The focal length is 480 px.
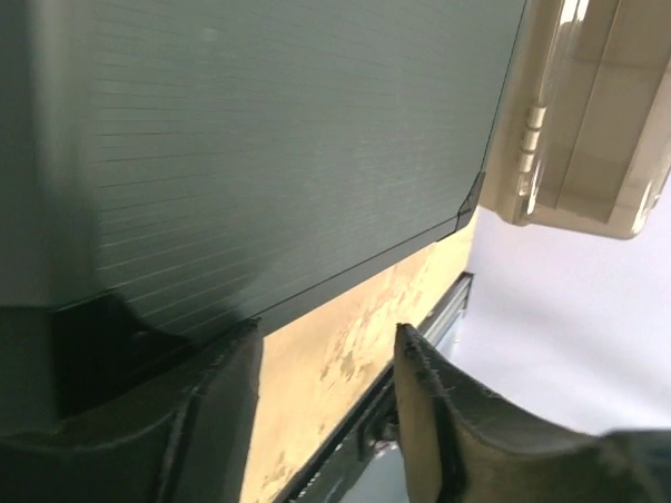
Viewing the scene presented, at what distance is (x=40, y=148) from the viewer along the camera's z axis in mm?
84

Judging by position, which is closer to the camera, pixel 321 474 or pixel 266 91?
pixel 266 91

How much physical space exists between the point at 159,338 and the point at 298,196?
61 millimetres

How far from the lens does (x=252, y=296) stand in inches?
5.86

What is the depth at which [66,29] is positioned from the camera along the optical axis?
0.081 m

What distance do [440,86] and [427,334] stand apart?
576mm

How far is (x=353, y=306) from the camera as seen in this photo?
0.472 metres

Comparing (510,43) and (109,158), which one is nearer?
(109,158)

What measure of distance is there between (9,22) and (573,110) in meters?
0.405

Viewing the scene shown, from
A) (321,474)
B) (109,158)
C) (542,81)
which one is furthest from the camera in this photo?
(321,474)

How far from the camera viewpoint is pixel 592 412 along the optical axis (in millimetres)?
860

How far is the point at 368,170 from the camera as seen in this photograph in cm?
18.9

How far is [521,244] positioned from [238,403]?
764mm

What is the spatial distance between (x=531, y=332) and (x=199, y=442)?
872mm

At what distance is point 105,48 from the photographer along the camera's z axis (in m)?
0.087

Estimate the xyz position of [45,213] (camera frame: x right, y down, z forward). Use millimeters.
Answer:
(-52, -7, 88)

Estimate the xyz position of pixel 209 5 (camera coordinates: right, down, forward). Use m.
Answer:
(-0.027, -0.053, 0.103)

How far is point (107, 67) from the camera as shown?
0.088 m

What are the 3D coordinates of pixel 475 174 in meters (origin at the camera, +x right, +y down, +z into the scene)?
(0.094, -0.052, 0.317)

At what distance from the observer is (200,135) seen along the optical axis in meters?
0.112

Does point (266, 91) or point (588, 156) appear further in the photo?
point (588, 156)

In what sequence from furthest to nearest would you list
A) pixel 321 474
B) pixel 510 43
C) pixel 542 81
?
pixel 321 474 → pixel 542 81 → pixel 510 43
